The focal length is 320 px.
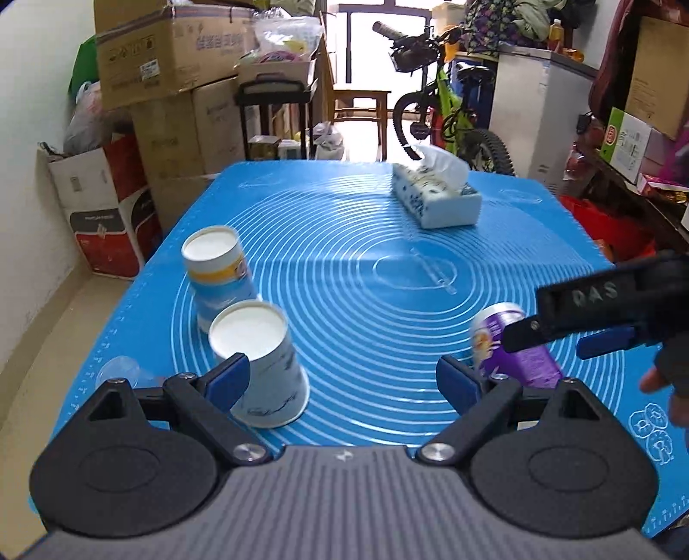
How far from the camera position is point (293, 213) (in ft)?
1.459

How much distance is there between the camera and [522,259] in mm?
372

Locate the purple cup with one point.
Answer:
(513, 349)

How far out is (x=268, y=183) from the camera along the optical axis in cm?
52.5

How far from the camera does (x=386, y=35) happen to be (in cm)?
102.6

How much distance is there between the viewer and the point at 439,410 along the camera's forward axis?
227 mm

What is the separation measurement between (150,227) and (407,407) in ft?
3.337

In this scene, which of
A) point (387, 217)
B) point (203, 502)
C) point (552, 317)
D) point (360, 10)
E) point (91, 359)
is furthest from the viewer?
point (360, 10)

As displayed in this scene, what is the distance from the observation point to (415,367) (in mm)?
258

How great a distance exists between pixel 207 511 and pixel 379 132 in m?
2.055

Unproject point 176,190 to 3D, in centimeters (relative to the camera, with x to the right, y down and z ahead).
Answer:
(-48.9, -26.7, 81.1)

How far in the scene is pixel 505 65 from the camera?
1.299 metres

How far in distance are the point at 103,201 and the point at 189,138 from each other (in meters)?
0.377

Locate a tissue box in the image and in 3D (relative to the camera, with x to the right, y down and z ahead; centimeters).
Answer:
(435, 196), at (11.4, -10.9, 38.9)

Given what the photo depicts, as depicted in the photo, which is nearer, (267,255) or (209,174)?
(267,255)

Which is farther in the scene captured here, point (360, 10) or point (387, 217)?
point (360, 10)

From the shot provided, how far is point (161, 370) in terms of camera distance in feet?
0.807

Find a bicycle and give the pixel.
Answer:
(444, 112)

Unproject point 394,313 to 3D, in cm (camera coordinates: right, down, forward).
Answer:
(4.6, 3.0, 30.5)

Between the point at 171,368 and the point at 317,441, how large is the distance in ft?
0.478
